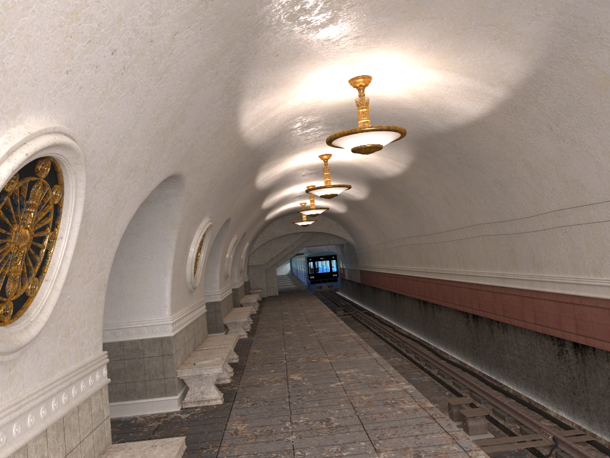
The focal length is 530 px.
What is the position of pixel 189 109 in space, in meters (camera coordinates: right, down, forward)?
(-1.00, -1.03, 4.57)

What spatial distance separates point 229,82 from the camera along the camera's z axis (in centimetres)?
483

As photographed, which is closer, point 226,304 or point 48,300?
point 48,300

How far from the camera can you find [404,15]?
495cm

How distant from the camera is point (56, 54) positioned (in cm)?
243

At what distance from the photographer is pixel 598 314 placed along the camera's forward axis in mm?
6898

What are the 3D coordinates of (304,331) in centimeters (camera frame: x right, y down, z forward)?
(-2, 256, 1318)

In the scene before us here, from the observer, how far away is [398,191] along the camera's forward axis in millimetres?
13251

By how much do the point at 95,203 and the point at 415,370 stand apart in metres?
10.8

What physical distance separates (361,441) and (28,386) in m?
3.27

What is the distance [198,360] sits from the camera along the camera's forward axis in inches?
301

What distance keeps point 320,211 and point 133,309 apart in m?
9.59

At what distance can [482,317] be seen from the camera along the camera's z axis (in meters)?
11.2

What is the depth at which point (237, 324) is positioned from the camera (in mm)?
13098

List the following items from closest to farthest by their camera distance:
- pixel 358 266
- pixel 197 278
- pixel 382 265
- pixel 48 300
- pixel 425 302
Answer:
pixel 48 300
pixel 197 278
pixel 425 302
pixel 382 265
pixel 358 266

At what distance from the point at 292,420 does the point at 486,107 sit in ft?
15.0

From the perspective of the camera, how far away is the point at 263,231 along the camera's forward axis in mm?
25575

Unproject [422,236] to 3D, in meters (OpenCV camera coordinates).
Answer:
(3.16, 0.20, 14.25)

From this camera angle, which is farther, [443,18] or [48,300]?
[443,18]

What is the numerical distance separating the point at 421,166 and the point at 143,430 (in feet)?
23.1

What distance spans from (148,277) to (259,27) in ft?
13.0

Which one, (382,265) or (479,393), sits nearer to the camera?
(479,393)

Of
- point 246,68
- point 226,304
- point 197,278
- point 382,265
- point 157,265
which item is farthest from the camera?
point 382,265
